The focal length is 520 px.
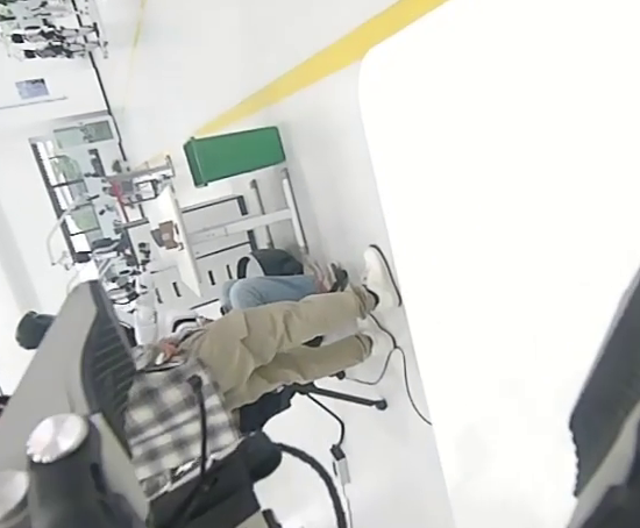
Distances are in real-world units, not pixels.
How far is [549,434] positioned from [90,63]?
7.526 m

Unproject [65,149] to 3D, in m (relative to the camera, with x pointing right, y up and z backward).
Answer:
(-3.168, 1.470, -6.758)

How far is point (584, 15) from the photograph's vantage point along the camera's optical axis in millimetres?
248

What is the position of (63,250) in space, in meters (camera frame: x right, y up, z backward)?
(-3.273, 0.195, -6.971)

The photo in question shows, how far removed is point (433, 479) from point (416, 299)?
203.0 cm

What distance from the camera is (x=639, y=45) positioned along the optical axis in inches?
8.94

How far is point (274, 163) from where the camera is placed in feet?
8.866

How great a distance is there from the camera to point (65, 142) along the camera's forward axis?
6752mm

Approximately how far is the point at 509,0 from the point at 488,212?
142mm

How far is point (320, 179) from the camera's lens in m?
2.365

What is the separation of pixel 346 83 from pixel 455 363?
1599 millimetres

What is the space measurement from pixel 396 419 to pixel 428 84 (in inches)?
88.98

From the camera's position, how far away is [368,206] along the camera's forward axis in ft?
6.630

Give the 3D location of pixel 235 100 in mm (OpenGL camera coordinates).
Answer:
(-493, 1005, -3173)

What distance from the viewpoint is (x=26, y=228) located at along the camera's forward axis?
671.9cm

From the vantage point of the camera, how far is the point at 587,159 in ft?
0.900

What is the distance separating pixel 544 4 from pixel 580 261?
149 mm

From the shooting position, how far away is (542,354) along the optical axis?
362mm
